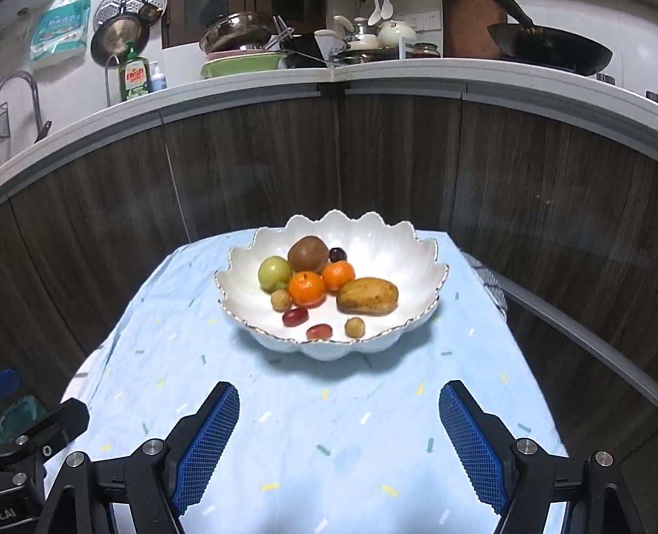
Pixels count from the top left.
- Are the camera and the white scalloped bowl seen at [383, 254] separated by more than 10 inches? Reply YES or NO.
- YES
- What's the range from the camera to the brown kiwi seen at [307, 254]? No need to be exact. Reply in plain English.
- I'd estimate 17 inches.
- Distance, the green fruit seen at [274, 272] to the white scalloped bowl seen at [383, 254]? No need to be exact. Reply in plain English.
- Roughly 6 inches in a straight line.
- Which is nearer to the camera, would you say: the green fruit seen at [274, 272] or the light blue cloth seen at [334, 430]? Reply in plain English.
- The light blue cloth is closest.
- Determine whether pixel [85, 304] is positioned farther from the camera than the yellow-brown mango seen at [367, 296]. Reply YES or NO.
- YES
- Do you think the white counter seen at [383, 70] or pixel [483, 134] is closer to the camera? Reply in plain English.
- Going with pixel [483, 134].
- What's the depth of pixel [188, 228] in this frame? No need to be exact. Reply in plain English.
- Looks like 26 inches.
